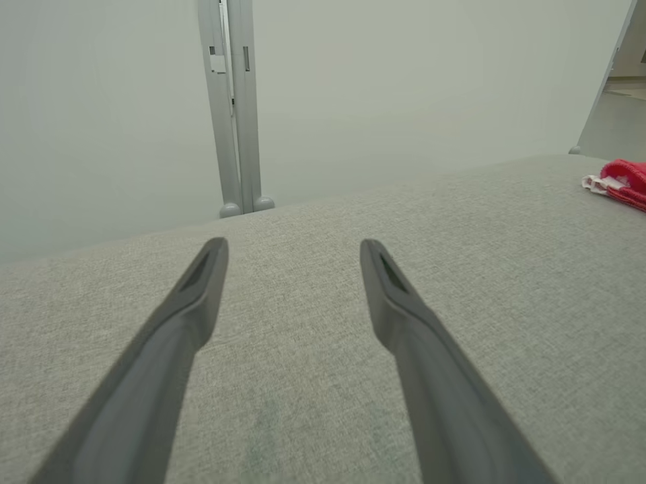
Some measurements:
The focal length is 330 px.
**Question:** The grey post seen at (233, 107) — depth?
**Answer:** Roughly 52.1 cm.

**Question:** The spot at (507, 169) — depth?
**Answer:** Roughly 44.5 cm.

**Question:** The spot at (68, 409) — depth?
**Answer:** Roughly 13.7 cm.

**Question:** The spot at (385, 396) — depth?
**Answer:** Roughly 15.6 cm.

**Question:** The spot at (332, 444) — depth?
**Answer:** Roughly 13.6 cm.

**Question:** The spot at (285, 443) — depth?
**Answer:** Roughly 13.5 cm.

